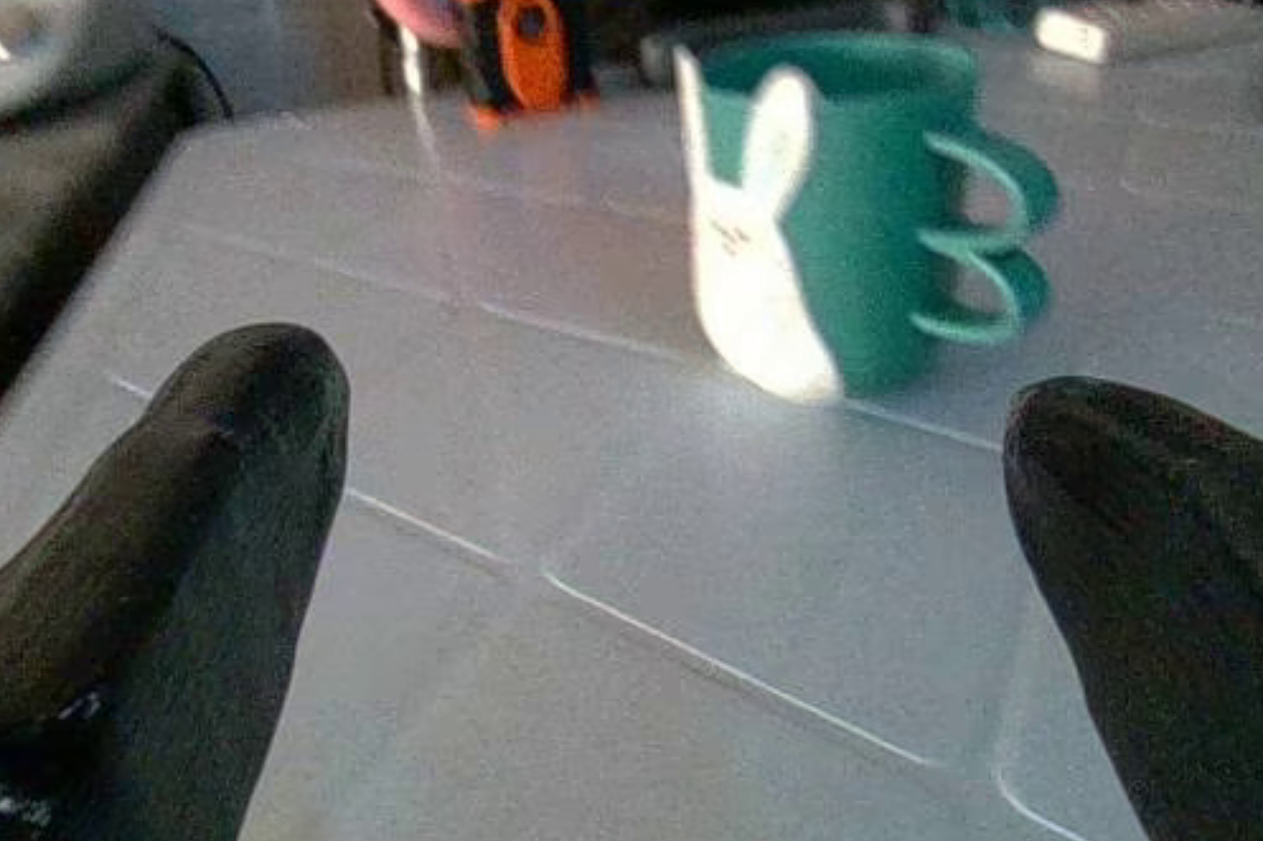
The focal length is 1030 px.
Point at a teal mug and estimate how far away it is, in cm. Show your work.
Pixel: (834, 143)
Endpoints: (692, 227), (1056, 198)
Apparent size = √((1056 − 692)² + (227 − 198)²) = 365 px
Actual size ≈ 9.7 cm
Depth = focal length × actual size / apparent size = 1030 × 9.7 / 365 = 27.4 cm
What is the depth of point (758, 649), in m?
0.22
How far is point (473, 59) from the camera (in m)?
0.60
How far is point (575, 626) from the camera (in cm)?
23.3
